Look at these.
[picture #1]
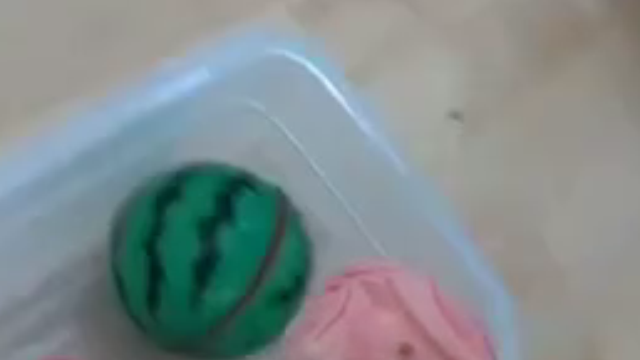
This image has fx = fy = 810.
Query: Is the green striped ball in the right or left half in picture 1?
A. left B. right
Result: A
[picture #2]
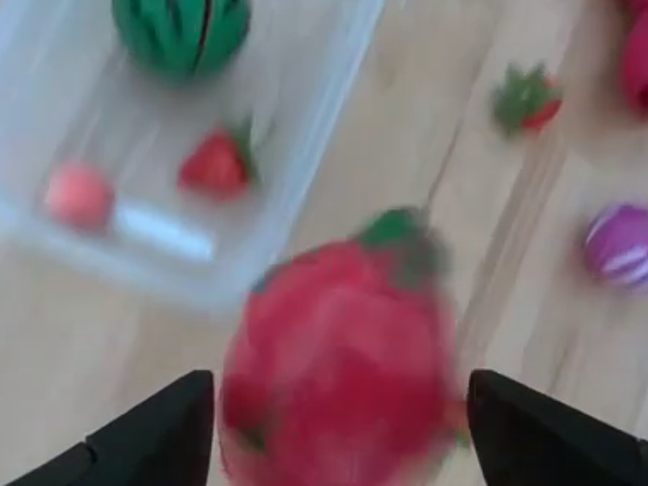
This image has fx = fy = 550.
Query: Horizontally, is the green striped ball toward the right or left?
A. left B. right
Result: A
